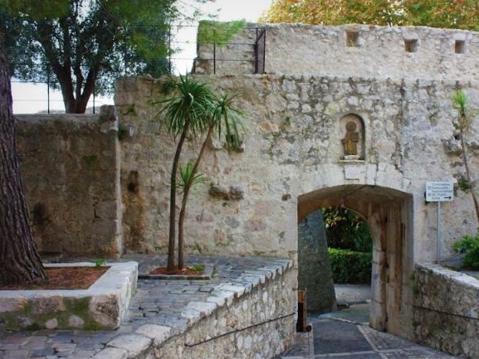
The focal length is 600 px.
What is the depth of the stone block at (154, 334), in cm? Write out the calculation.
Edges: (135, 331), (169, 337)
True span: about 28.8 cm
Span in pixels = sqrt((169 - 135)^2 + (337 - 331)^2) = 35 px
Depth = focal length * true span / span in pixels = 600 * 28.8 / 35 = 493.7 cm
